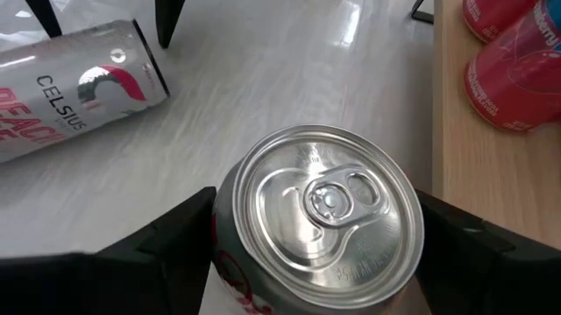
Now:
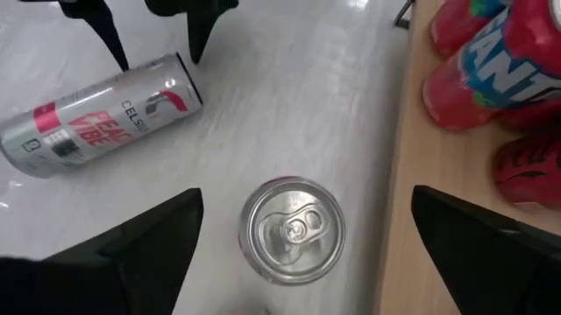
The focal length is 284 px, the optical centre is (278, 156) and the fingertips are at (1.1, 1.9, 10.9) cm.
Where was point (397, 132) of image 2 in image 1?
[435, 133]
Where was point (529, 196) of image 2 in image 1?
out of view
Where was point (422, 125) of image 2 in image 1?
[470, 122]
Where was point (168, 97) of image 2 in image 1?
[114, 76]
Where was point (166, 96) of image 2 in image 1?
[111, 74]
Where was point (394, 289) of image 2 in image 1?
out of view
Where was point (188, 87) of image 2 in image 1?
[146, 66]
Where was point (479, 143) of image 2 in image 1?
[546, 149]
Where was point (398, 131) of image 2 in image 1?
[436, 132]
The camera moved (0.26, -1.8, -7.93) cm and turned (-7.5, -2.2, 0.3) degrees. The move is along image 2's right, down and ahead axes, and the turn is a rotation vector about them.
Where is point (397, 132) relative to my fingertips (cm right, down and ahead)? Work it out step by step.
Match in image 1: (435, 133)
Lens distortion: small
With the camera's turn undone = (435, 133) rotated by (7.5, 2.2, -0.3) degrees = (453, 93)
Disparity in x = 453 - 397 = 56 px
Pixels from centre = 453 - 278 = 175 px
Depth = (focal length * move right - pixels from centre * move ahead) / disparity = (284 * 0.26 - 175 * (-7.93)) / 56 = (73.84 - (-1387.75)) / 56 = 1461.59 / 56 = 26.1 cm
Right of the camera = (x - centre x) * depth / focal length = (397 - 278) * 26.1 / 284 = 10.9 cm
Down from the camera = (y - centre y) * depth / focal length = (132 - 156) * 26.1 / 284 = -2.2 cm
Offset = (right, down, depth) - fingertips = (10.9, -2.2, 26.1) - (1.1, 1.9, 10.9) = (9.8, -4.1, 15.2) cm
If I closed now, would that point be between the fingertips? no
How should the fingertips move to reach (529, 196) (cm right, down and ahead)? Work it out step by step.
Match in image 1: out of view, so can't triangulate
Depth by eye: about 22.6 cm
Right of the camera: about 20.2 cm
Down from the camera: about 3.2 cm
Offset = (right, down, depth) - fingertips = (20.2, 3.2, 22.6) - (1.1, 1.9, 10.9) = (19.1, 1.3, 11.7) cm
If I closed now, would that point be between the fingertips? no
